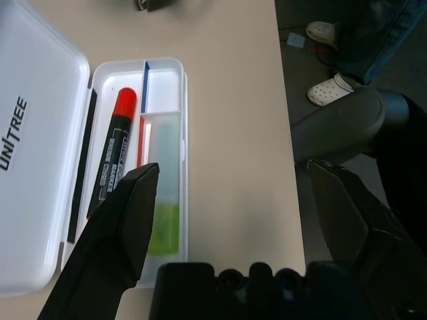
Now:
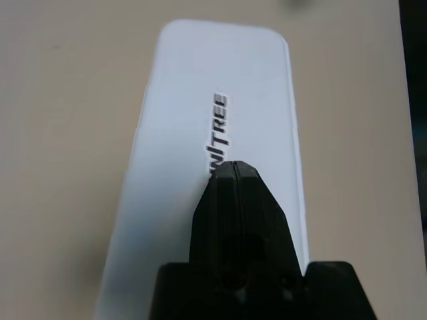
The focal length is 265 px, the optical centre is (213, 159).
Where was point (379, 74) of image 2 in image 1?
[258, 59]
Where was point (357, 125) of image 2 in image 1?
[243, 103]
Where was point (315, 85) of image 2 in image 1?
[210, 80]
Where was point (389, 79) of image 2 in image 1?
[265, 61]
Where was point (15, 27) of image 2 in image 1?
out of view
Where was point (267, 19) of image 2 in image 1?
[170, 36]
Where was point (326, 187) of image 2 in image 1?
[224, 152]
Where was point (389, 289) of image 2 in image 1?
[269, 207]
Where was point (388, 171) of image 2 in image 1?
[267, 130]
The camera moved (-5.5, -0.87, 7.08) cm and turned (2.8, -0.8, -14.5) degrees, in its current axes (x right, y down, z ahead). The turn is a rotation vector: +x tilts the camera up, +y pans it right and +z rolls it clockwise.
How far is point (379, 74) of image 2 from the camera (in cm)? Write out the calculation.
Same point in image 1: (258, 59)
Lens distortion: small
Without the rotation = (258, 59) rotated by (-2.8, 0.8, 14.5) degrees = (283, 88)
Shift in x = 283 - 379 = -96 px
Pixels from centre = 283 - 213 = 70 px
Depth = (focal length * move right - pixels from centre * move ahead) / shift = (265 * (-5.5) - 70 * 7.08) / (-96) = (-1457.5 - 495.6) / (-96) = -1953.1 / (-96) = 20.3 cm
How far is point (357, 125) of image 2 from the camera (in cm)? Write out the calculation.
Same point in image 1: (243, 103)
Lens distortion: small
Without the rotation = (243, 103) rotated by (-2.8, 0.8, 14.5) degrees = (258, 126)
Shift in x = 258 - 357 = -99 px
Pixels from centre = 258 - 213 = 45 px
Depth = (focal length * move right - pixels from centre * move ahead) / shift = (265 * (-5.5) - 45 * 7.08) / (-99) = (-1457.5 - 318.6) / (-99) = -1776.1 / (-99) = 17.9 cm
